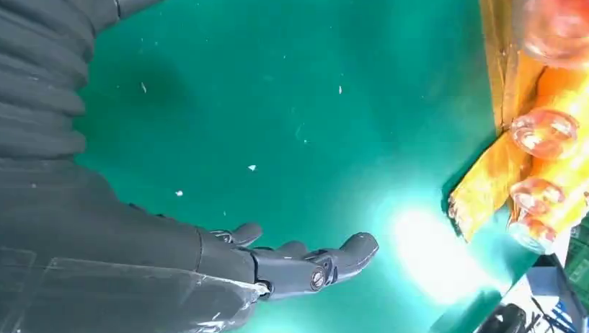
closest between point (305, 17) and point (293, 132) ... Point (305, 17)
closest between point (461, 7) and point (217, 138) ... Point (217, 138)
closest between point (99, 72) and point (286, 193) ... Point (99, 72)
point (450, 72) distance from viewpoint ... 11in
